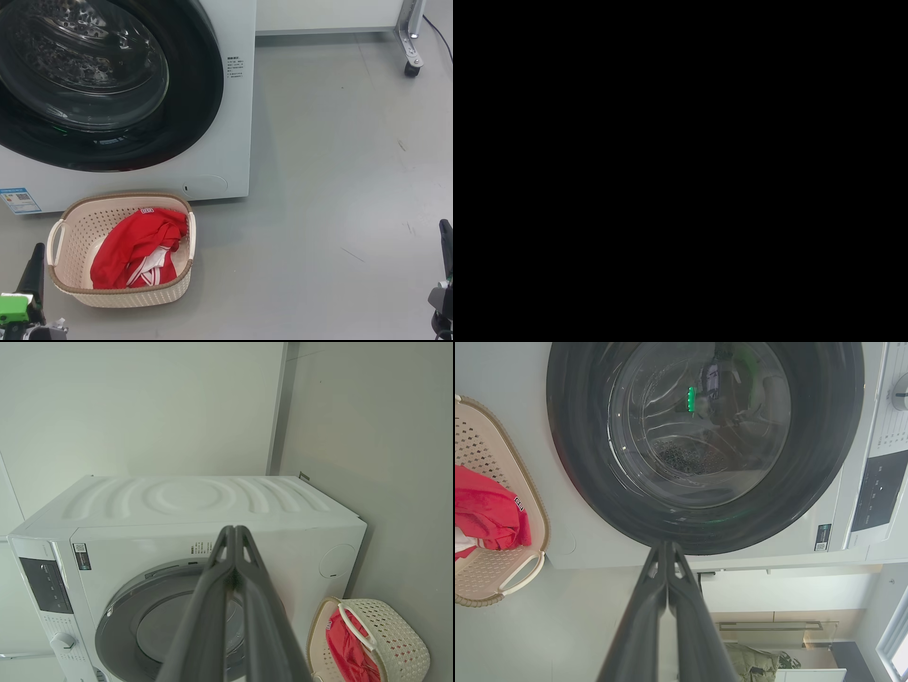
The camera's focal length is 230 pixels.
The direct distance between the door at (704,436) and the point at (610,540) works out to 11.7 in.
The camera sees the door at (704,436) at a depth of 16.9 in.
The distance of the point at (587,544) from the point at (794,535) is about 17.3 in.
